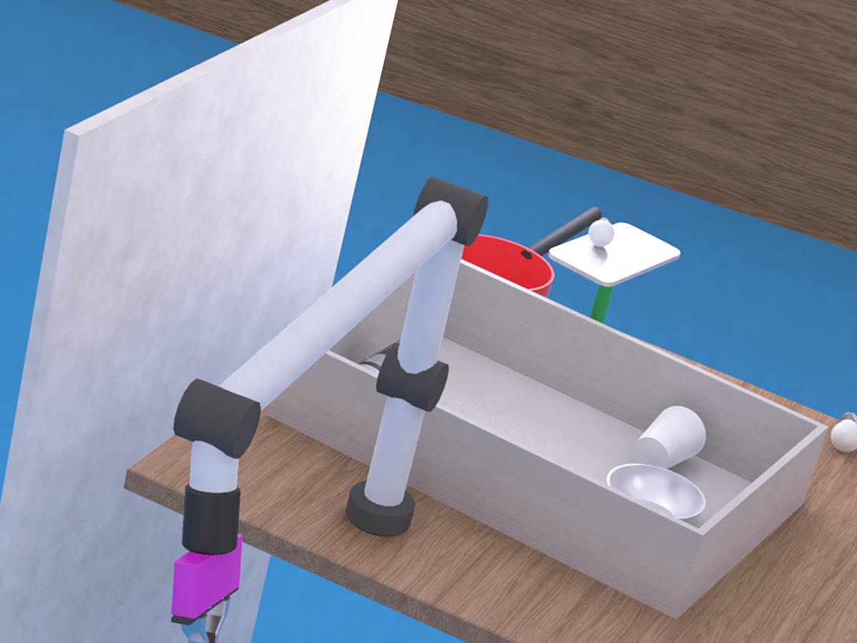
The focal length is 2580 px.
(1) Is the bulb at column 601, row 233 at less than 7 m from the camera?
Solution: Yes.
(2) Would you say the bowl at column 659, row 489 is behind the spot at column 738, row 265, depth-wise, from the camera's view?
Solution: No.
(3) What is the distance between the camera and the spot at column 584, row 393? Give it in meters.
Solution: 3.51
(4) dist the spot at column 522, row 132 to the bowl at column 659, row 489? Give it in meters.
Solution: 3.59
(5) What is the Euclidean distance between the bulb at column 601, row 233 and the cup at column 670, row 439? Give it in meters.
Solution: 0.36
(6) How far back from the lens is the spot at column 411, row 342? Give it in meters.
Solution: 3.00
